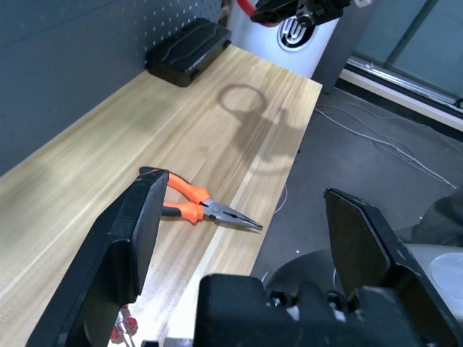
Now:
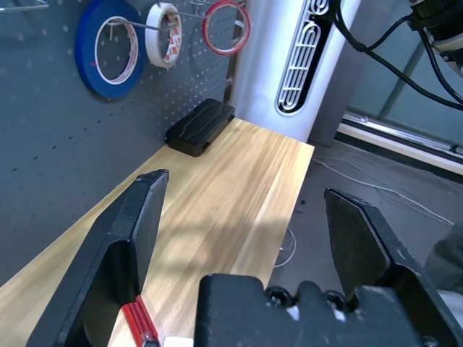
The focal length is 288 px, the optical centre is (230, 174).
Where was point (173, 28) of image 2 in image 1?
out of view
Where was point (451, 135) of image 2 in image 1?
[457, 89]
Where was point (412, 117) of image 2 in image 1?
[421, 66]
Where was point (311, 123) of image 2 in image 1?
[315, 63]
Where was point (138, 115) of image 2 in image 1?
[105, 21]
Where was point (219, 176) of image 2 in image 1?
[210, 112]
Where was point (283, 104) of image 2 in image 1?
[287, 36]
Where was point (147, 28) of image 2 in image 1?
out of view
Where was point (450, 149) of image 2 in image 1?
[454, 103]
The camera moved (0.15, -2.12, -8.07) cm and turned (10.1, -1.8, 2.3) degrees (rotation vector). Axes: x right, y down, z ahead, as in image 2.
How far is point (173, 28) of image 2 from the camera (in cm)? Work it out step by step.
Match in image 1: out of view, so can't triangulate
Depth ≈ 44.0 cm
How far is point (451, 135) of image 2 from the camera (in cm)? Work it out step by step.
Match in image 1: (457, 89)
Lens distortion: small
Corrected for the turn = (457, 89) rotated by (-10.1, 1.8, -2.3) degrees = (460, 132)
Parallax in x = 460 - 451 = 9 px, too small to triangulate
Depth ≈ 193.0 cm
